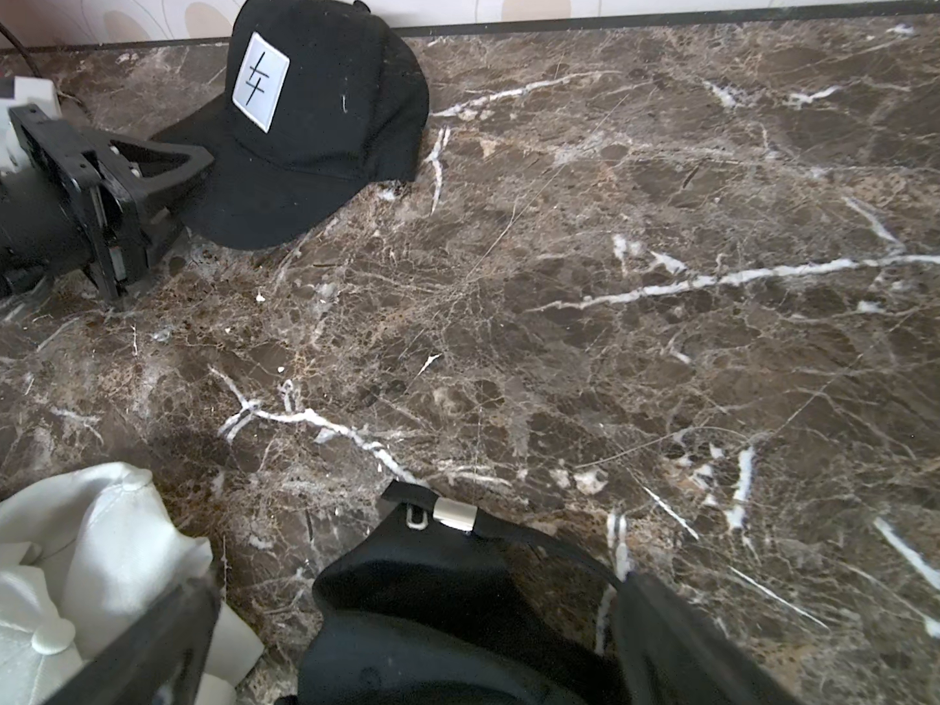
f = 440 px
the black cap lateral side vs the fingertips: left
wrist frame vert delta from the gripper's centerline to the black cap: up by 84 mm
